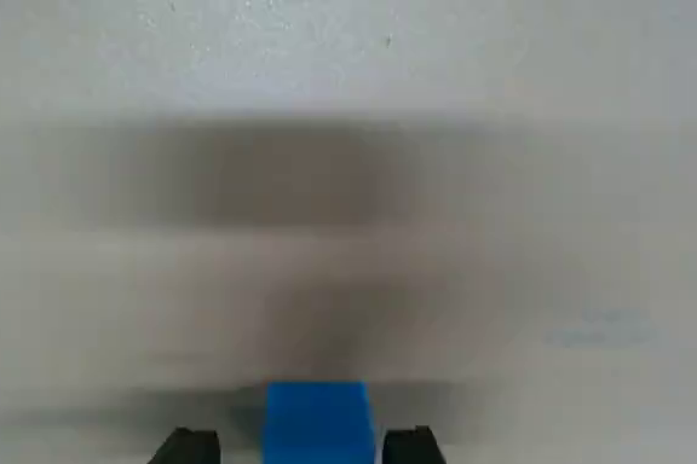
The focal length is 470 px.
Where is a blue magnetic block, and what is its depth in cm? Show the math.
Location: (318, 438)
Opposite edges: (263, 455), (374, 455)
Span in the image = 374 − 263 = 111 px
True span ≈ 3.3 cm
Distance = focal length × true span ÷ span in the image = 470 × 3.3 ÷ 111 = 14.0 cm
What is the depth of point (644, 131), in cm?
14.4
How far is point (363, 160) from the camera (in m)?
0.14
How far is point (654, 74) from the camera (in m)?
0.14
